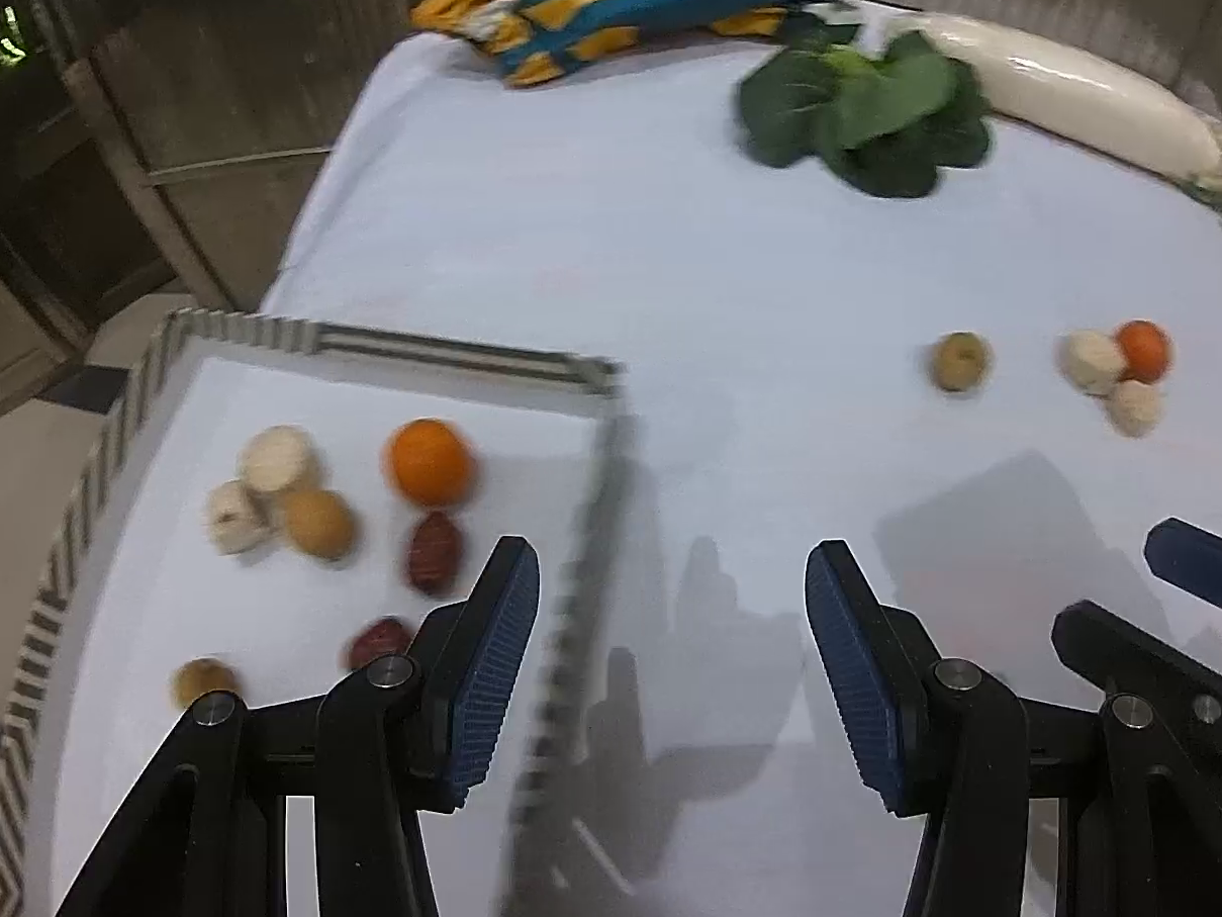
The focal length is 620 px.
Width across the orange at pixel [427, 455], please. about 3 cm
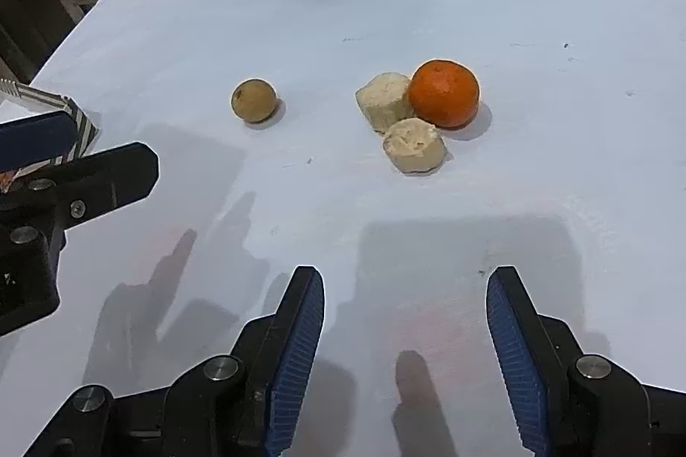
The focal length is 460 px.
Width across the small orange fruit, please. about 3 cm
